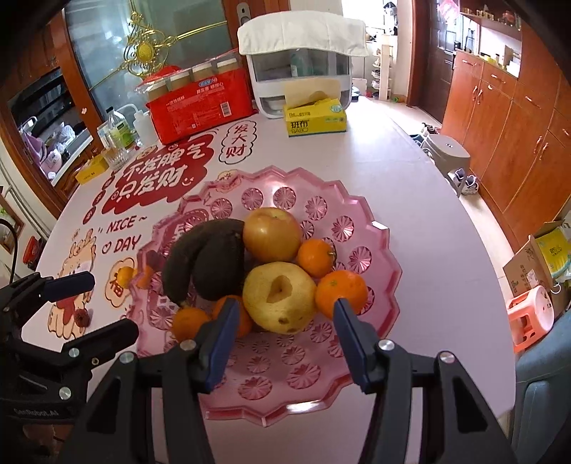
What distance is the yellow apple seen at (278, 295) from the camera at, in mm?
It's 185 mm away.
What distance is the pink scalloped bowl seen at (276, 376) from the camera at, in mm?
It's 166 mm away.
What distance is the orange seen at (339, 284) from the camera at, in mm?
It's 172 mm away.
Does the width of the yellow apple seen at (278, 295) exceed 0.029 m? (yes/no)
yes
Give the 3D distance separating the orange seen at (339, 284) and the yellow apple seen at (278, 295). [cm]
Best guess: 5.3 cm.
